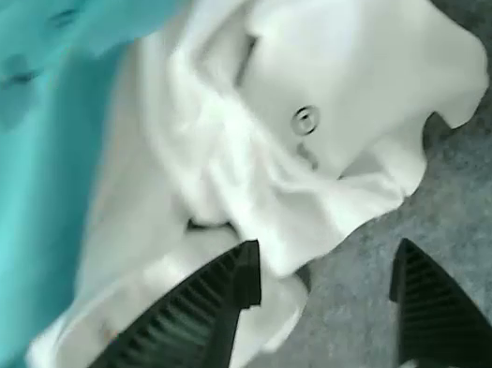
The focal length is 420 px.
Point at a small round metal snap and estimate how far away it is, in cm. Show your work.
Pixel: (305, 121)
Edges: (291, 120), (319, 120)
Apparent size = 319 − 291 = 28 px
True size ≈ 1.2 cm
Distance from the camera = focal length × true size / apparent size = 420 × 1.2 / 28 = 18.0 cm
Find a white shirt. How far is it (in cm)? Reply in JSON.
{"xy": [360, 58], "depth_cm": 14.3}
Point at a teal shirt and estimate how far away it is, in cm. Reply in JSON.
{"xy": [50, 95], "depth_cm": 11.0}
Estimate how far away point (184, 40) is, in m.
0.137
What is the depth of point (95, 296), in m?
0.127
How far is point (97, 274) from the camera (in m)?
0.130
